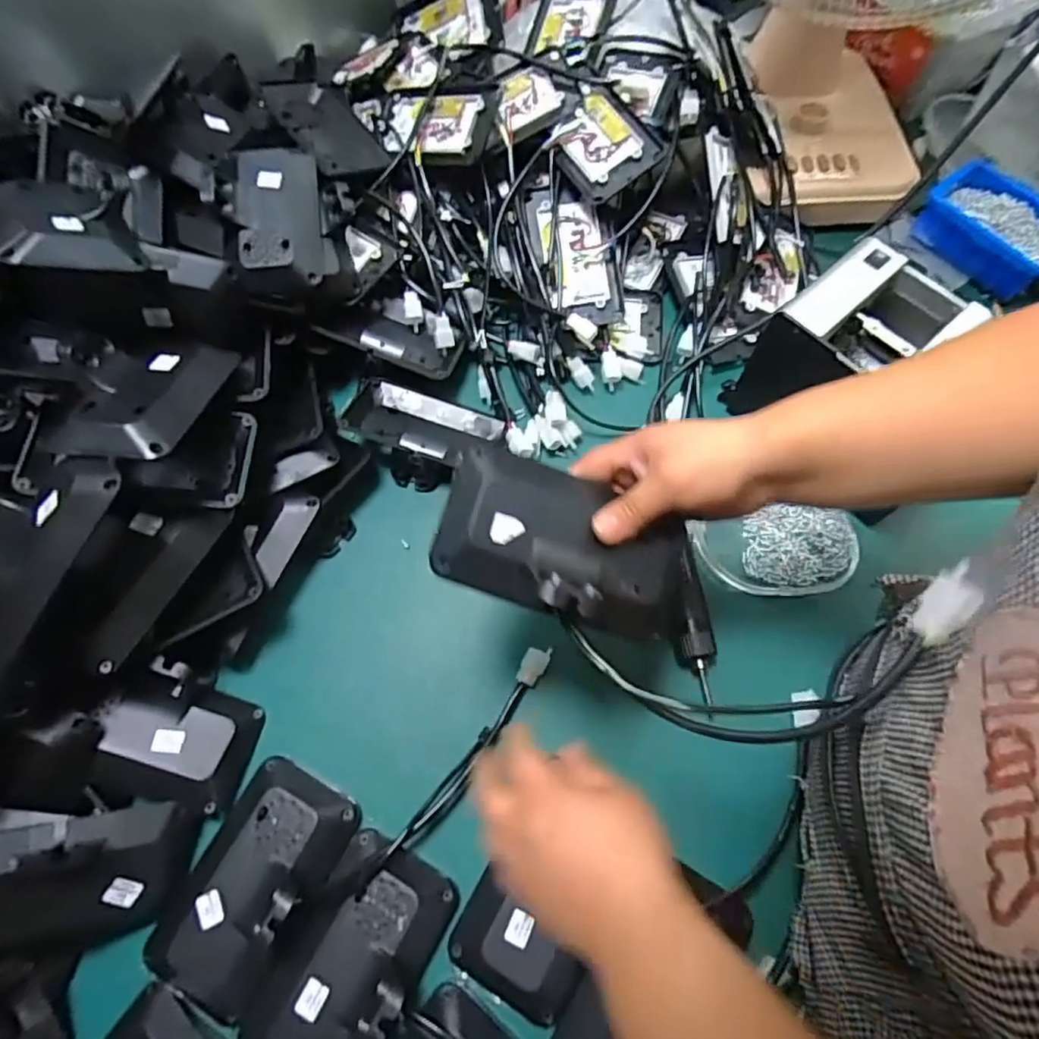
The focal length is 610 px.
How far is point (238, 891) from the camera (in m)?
0.42
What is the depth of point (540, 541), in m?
0.35
